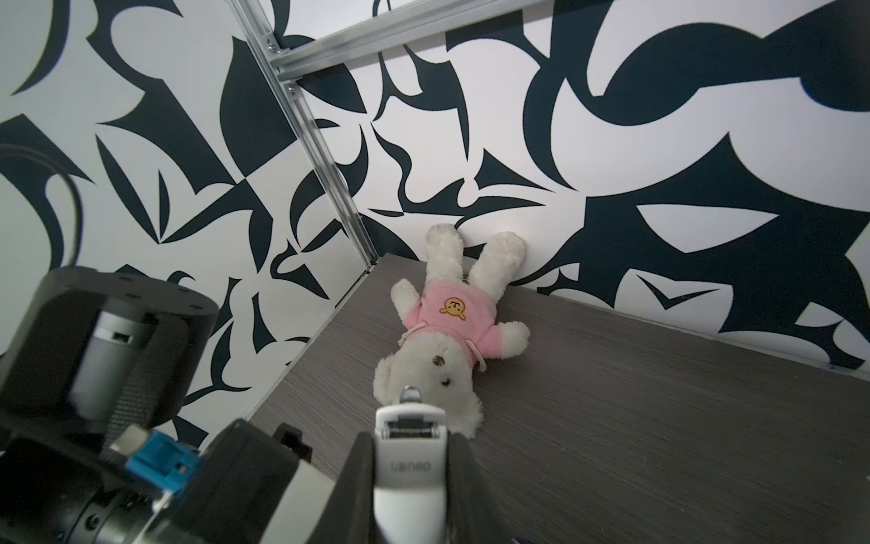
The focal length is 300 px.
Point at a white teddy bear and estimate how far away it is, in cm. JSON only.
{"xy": [454, 333], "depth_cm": 42.7}
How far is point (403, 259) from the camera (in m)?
0.710
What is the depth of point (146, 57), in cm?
40.6
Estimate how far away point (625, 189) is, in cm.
37.0
